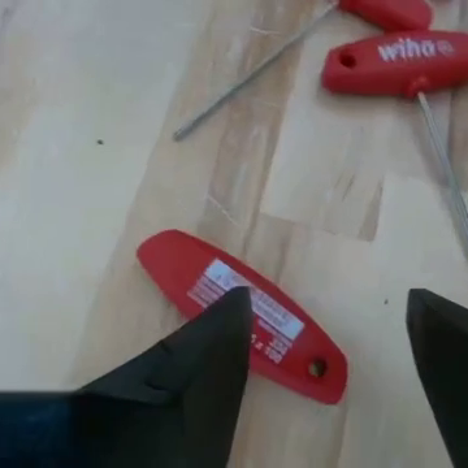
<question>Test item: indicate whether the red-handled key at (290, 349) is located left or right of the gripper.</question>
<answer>Left</answer>
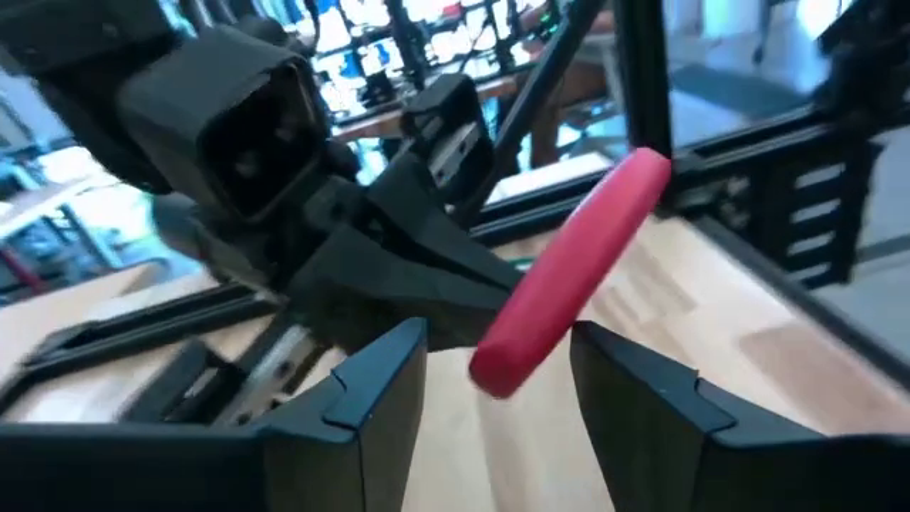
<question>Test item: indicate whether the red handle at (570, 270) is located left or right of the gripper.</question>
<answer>Right</answer>
